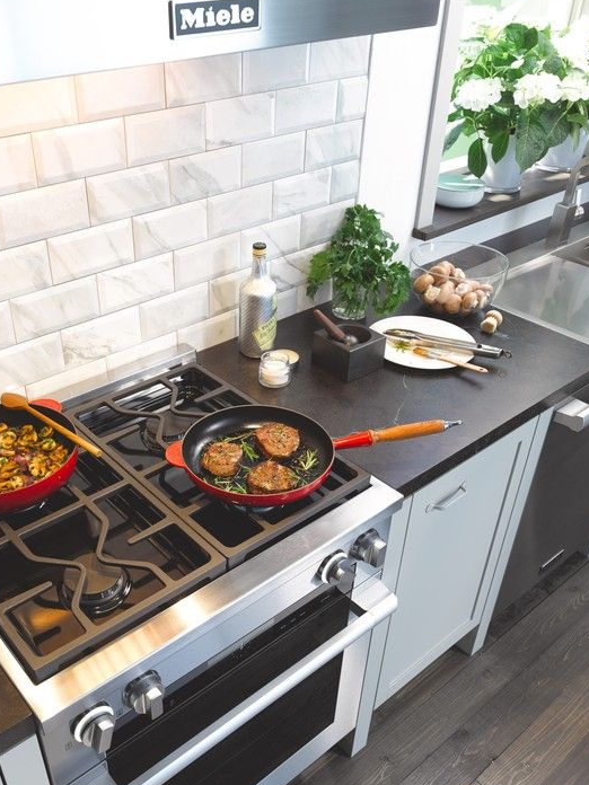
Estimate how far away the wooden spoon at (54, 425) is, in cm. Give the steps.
Edge pixels: (1, 395), (102, 451)
Actual span across the view ≈ 22.5 cm
Span in pixels = √((102 − 1)² + (451 − 395)²) = 115 px
Focal length ≈ 800 px
Distance = focal length × actual span / span in pixels = 800 × 22.5 / 115 = 156.5 cm
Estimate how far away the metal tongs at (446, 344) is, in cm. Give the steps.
Edge pixels: (383, 331), (510, 357)
Actual span across the view ≈ 31.2 cm
Span in pixels = √((510 − 383)² + (357 − 331)²) = 130 px
Distance = focal length × actual span / span in pixels = 800 × 31.2 / 130 = 192.0 cm
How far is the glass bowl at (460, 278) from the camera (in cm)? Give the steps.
Edge pixels: (411, 276), (506, 276)
Actual span across the view ≈ 25.4 cm
Span in pixels = 506 − 411 = 95 px
Distance = focal length × actual span / span in pixels = 800 × 25.4 / 95 = 213.9 cm
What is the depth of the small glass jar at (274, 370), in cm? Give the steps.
Edge pixels: (274, 350), (274, 389)
Actual span across the view ≈ 8.8 cm
Span in pixels = 389 − 350 = 39 px
Distance = focal length × actual span / span in pixels = 800 × 8.8 / 39 = 180.5 cm
